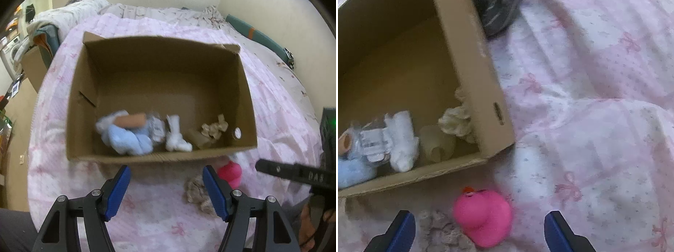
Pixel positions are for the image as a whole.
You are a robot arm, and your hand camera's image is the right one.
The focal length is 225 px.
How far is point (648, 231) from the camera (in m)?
0.13
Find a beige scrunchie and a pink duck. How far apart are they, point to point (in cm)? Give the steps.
Beige scrunchie: at (448, 247), depth ≈ 19.5 cm
Pink duck: at (485, 218), depth ≈ 16.3 cm
Gap in the image plane ≈ 5.1 cm
Depth gap = 19.5 − 16.3 = 3.2 cm
Distance = √(gap in the image plane² + depth gap²) = √(5.1² + 3.2²) = 6.0 cm
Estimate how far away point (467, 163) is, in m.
0.14
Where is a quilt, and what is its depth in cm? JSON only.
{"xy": [647, 130], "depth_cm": 14.0}
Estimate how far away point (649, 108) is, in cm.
14.3
